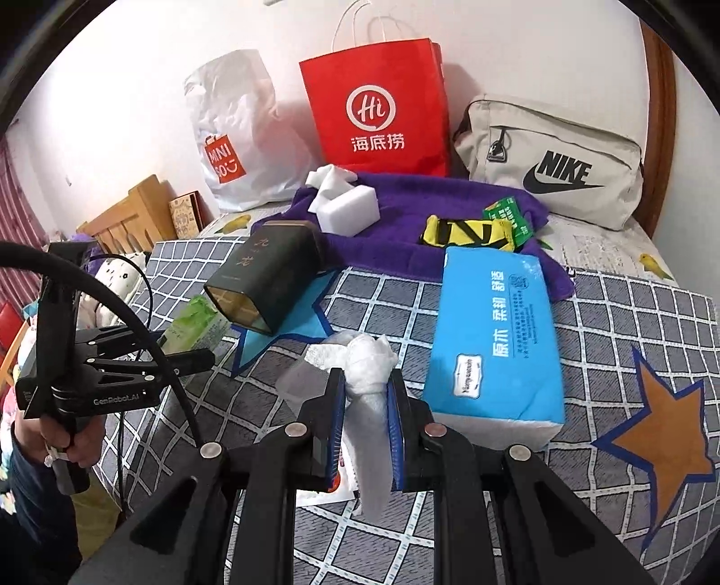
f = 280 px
Which one is closer up, the tin at (266,274) or the point at (382,369)? Format: JSON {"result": "point at (382,369)"}
The crumpled white tissue wad at (360,355) is how far from the camera, in cm? Format: JSON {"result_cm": 11.7}
Guess how far the purple towel at (405,202) is from the lens. (in cm) Format: JSON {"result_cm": 41.6}
